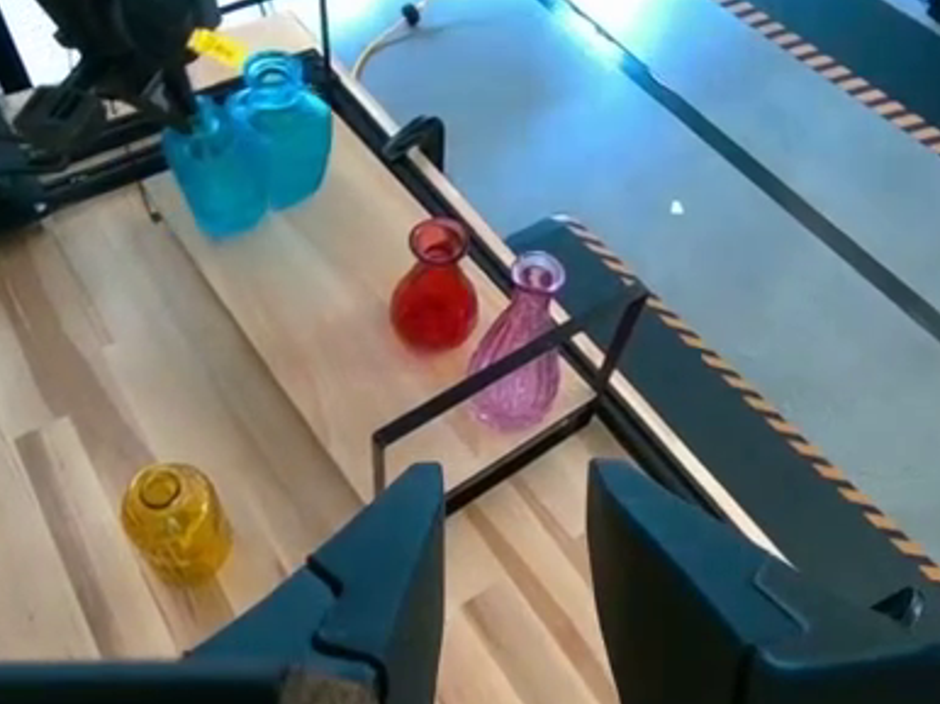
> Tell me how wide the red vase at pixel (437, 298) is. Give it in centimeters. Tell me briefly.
Close to 5.4 centimeters.
